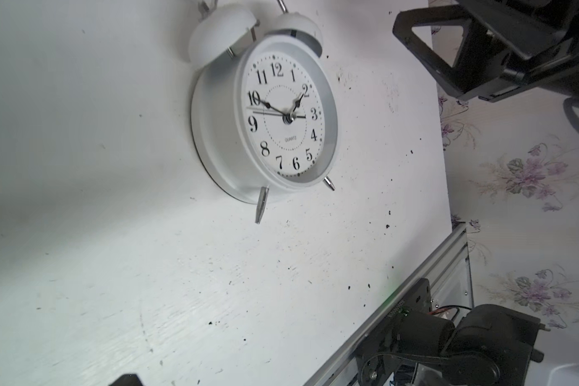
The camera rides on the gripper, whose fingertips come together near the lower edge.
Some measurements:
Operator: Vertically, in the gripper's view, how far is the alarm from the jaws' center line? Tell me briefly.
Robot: 7.3 cm up in the tool frame.
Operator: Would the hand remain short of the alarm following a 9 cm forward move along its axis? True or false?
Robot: true
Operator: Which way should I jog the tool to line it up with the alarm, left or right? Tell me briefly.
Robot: The answer is left.
